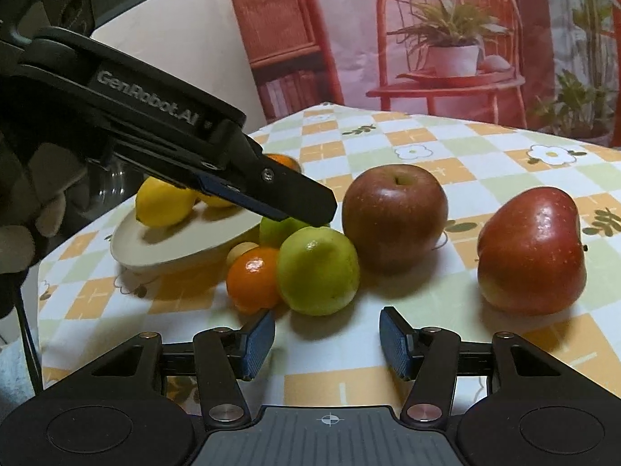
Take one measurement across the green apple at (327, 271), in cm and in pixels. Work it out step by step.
True size ≈ 4.2 cm
Endpoints: (277, 271), (359, 271)
Size in pixels = 359 - 277 = 82 px
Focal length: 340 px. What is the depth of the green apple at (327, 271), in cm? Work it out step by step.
Depth = focal length × true size / size in pixels = 340 × 4.2 / 82 = 17.4 cm
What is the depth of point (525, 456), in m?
0.040
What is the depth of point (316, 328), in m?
0.181
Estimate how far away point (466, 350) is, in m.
0.089
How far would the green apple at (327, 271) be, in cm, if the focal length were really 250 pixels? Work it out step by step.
Depth = focal length × true size / size in pixels = 250 × 4.2 / 82 = 12.8 cm
